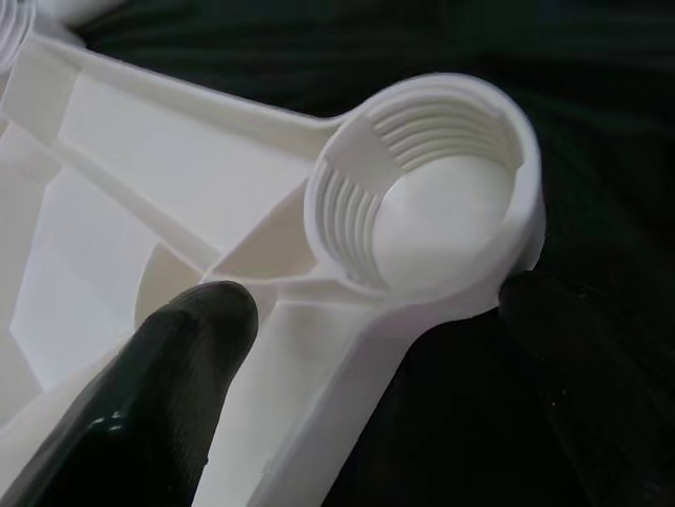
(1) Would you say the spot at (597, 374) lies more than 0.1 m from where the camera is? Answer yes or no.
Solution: no
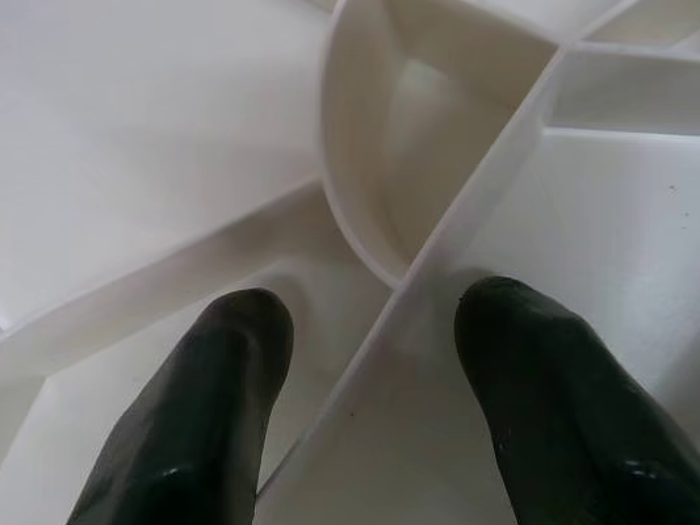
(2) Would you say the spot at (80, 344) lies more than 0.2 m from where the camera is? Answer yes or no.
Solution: no
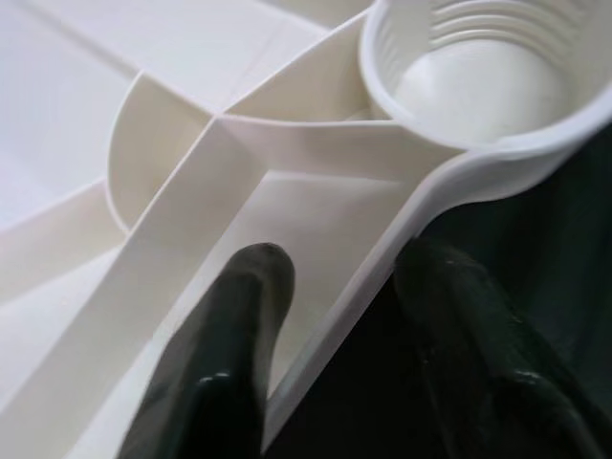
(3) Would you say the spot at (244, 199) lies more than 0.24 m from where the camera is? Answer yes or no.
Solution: no
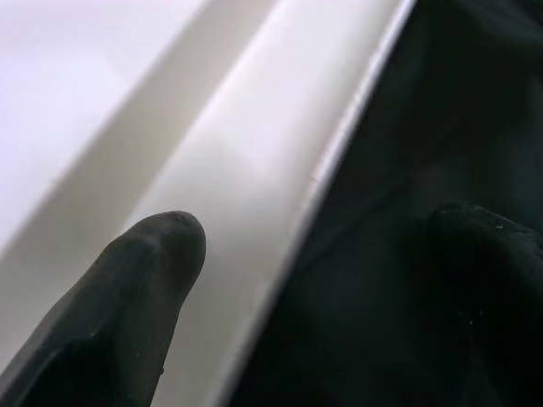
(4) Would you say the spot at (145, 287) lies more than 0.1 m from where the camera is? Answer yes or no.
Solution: no
